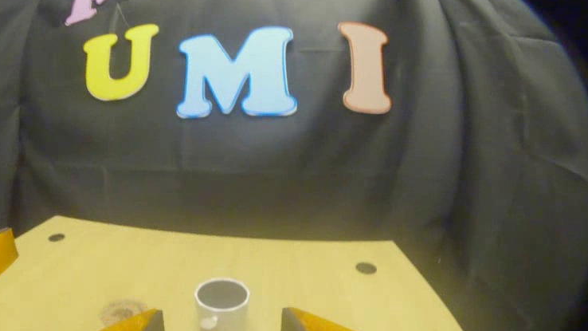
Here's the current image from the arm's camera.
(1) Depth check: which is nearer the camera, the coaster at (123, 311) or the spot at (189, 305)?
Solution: coaster at (123, 311)
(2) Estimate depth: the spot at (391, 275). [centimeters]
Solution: 50.9
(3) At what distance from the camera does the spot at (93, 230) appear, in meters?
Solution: 0.539
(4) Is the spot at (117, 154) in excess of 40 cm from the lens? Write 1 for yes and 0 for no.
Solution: 1
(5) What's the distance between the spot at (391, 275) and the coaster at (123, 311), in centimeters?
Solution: 53.6
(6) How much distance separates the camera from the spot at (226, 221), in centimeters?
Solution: 70.3
